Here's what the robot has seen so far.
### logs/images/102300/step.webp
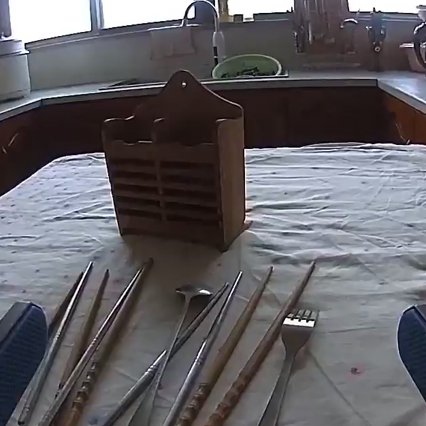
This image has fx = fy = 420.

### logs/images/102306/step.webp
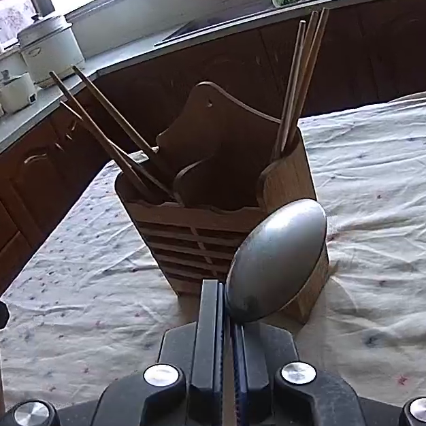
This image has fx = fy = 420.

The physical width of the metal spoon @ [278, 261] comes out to 20 millimeters.
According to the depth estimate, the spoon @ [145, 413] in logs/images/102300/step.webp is 238 millimeters from the camera.
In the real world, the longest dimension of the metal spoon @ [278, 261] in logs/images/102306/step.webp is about 39 millimeters.
